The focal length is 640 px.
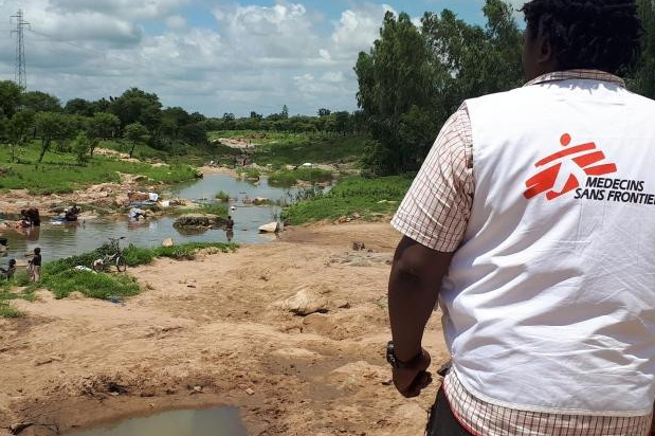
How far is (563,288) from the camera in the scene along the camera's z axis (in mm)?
1417

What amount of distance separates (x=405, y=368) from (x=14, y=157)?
42093mm

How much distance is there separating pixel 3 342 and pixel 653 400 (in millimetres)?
9425

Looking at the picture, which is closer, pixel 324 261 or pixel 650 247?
pixel 650 247

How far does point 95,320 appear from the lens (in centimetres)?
1021

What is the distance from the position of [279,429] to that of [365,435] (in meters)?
1.02

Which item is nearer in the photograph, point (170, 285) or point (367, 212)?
point (170, 285)

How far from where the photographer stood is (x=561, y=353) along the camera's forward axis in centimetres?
142

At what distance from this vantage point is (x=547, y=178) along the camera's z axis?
1435 mm

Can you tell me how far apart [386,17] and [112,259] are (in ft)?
96.6

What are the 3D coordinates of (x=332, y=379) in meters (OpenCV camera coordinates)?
(0.06, 1.95, 7.77)

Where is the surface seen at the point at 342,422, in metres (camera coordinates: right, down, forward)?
(0.15, 2.08, 6.54)

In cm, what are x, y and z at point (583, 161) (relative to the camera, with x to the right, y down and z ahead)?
(57, -13, 144)

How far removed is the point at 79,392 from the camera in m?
7.59

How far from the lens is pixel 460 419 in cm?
153

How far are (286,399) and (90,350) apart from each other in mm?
3126

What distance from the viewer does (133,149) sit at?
5562cm

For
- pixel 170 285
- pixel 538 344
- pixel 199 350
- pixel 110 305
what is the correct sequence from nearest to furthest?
pixel 538 344
pixel 199 350
pixel 110 305
pixel 170 285

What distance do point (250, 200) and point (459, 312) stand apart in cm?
3253

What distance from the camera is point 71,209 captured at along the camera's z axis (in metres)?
25.6

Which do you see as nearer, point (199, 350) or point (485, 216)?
point (485, 216)

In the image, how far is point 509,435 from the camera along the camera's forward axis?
1458 mm

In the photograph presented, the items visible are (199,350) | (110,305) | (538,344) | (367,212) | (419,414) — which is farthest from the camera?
(367,212)
